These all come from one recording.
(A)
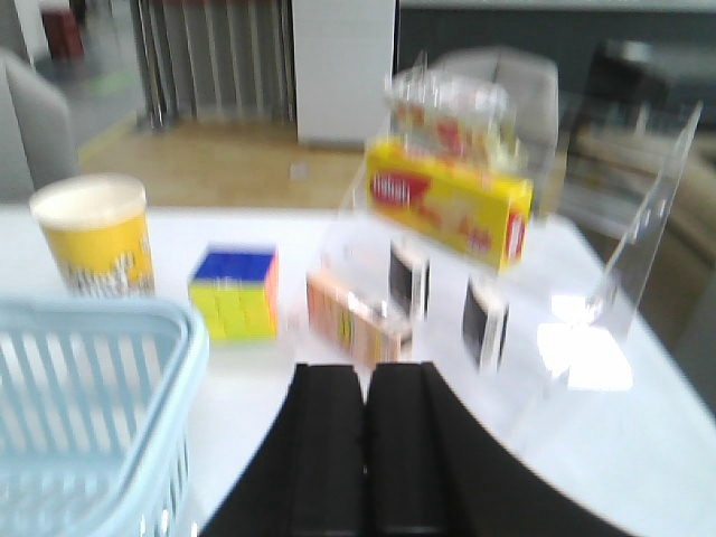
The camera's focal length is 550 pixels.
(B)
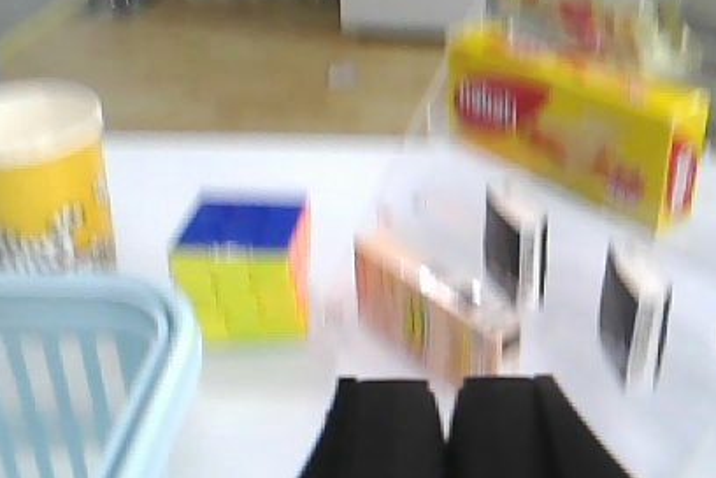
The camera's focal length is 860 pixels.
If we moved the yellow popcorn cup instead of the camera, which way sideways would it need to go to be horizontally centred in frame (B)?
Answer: Right
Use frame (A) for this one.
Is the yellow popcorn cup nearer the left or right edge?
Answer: Left
